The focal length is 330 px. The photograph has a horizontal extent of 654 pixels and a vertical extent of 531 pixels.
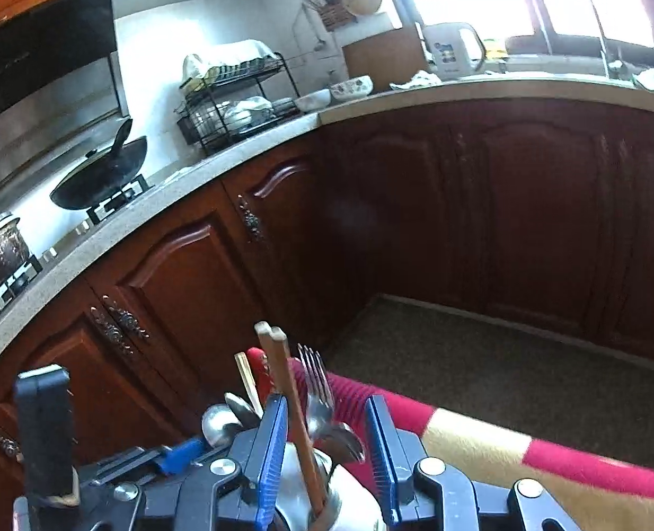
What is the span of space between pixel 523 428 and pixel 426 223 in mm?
646

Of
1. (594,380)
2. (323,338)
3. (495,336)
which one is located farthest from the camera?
(323,338)

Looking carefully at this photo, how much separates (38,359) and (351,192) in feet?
3.251

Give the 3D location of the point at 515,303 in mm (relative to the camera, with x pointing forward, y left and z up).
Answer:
(879, -578, -94)

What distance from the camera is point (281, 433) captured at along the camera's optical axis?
0.302 feet

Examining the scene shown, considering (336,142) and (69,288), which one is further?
(336,142)

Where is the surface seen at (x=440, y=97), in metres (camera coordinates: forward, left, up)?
(0.681, -0.268, 0.415)

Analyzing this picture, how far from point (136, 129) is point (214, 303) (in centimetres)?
81.4

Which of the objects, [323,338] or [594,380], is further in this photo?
[323,338]

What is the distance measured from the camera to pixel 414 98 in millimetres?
727

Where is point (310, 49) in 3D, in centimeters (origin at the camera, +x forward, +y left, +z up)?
(137.6, 7.4, 109.2)

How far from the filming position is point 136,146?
735 millimetres

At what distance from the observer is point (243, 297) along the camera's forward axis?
85.0 centimetres

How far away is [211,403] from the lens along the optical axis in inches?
31.22

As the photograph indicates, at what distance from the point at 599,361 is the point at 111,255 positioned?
1319 mm

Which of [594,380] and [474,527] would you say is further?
[594,380]

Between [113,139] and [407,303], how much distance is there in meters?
1.303

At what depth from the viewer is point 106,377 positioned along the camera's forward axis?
0.581 m

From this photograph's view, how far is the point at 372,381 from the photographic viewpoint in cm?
98.1

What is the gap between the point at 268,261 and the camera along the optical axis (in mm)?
898

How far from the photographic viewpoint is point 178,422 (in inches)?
28.26

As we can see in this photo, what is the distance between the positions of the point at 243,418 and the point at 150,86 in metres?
1.353

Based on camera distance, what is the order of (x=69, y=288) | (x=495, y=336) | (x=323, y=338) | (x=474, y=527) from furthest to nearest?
1. (x=323, y=338)
2. (x=495, y=336)
3. (x=69, y=288)
4. (x=474, y=527)
